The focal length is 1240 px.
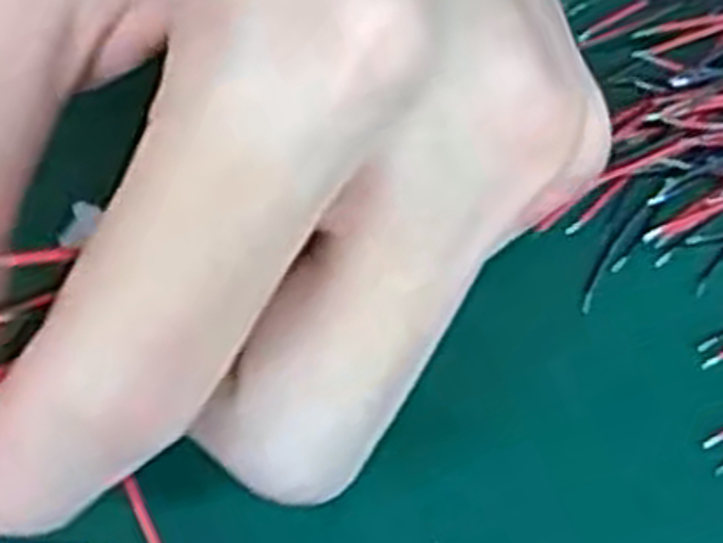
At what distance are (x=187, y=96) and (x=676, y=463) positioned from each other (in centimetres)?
9.1

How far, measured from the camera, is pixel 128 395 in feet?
0.416

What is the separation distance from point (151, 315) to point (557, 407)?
0.239 ft

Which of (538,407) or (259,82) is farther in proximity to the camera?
(538,407)

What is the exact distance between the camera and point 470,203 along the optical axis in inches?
5.23

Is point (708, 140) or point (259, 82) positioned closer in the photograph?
point (259, 82)

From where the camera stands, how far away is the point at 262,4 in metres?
0.118

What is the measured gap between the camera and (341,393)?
0.136 meters

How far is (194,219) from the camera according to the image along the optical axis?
0.400 ft

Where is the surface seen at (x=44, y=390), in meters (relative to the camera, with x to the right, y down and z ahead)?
(-0.032, 0.012, 0.130)

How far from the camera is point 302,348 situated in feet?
0.451

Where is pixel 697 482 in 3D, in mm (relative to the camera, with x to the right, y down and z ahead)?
(48, 30, 172)

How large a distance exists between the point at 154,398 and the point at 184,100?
1.18 inches

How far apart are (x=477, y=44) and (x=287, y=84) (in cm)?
2.3

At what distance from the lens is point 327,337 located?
0.136m

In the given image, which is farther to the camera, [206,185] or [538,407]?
[538,407]

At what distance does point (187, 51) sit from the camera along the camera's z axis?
0.124 m

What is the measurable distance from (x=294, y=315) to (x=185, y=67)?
3.0 centimetres

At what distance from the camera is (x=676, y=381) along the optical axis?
17.9 centimetres

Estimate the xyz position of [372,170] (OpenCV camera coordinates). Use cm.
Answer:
(0.1, -1.1, 13.1)
